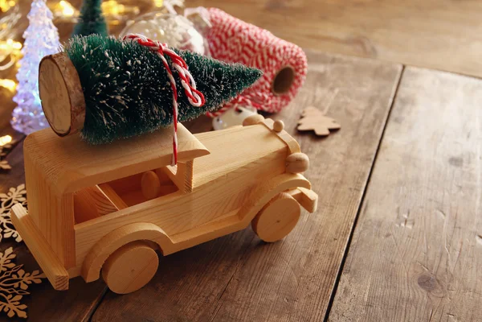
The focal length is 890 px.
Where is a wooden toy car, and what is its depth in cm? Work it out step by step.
Location: (153, 198)
Edge pixels: (14, 222), (305, 169)
Size in the image = √((305 − 14)² + (222 − 169)²) = 296 px
Physical size ≈ 19.0 cm
Distance from the camera = focal length × physical size / size in the image = 890 × 19.0 / 296 = 57.1 cm
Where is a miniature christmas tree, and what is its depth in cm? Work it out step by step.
Location: (145, 86)
Edge pixels: (83, 86), (256, 80)
Size in the image = √((256 − 83)² + (86 − 80)²) = 173 px
Physical size ≈ 10.3 cm
Distance from the camera = focal length × physical size / size in the image = 890 × 10.3 / 173 = 53.0 cm
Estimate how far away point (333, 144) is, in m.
0.751
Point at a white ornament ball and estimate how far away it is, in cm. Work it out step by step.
Location: (169, 31)
Edge pixels: (128, 22), (206, 42)
Size in the image = √((206 − 128)² + (42 − 22)²) = 81 px
Physical size ≈ 6.8 cm
Distance from the camera = focal length × physical size / size in the image = 890 × 6.8 / 81 = 74.7 cm
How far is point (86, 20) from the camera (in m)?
0.757
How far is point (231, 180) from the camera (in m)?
0.593
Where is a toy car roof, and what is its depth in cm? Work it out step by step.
Location: (104, 158)
Edge pixels: (26, 169), (206, 148)
Size in the image = √((206 − 26)² + (169 − 148)²) = 181 px
Physical size ≈ 11.0 cm
Distance from the camera = focal length × physical size / size in the image = 890 × 11.0 / 181 = 54.1 cm
